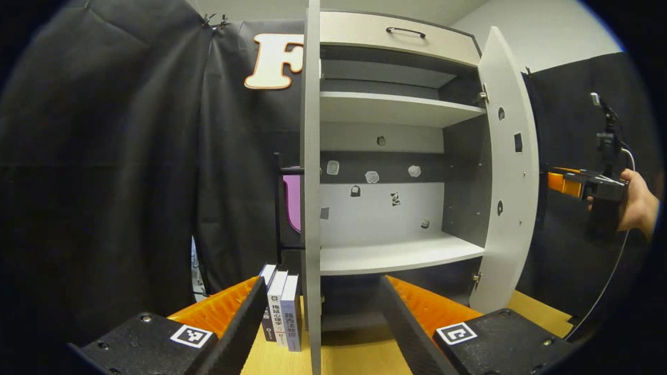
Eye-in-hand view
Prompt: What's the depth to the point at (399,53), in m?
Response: About 0.465 m.

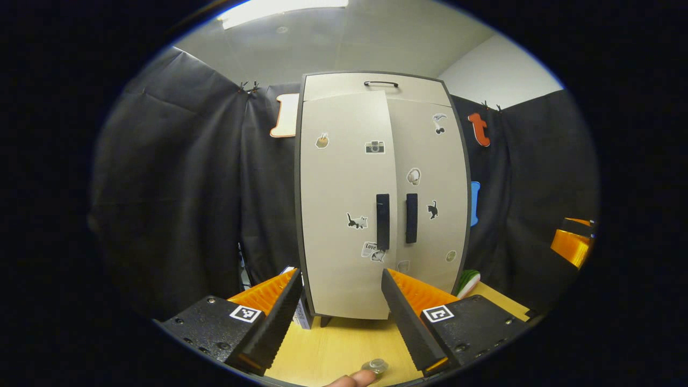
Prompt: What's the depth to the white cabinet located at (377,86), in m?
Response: About 0.429 m.

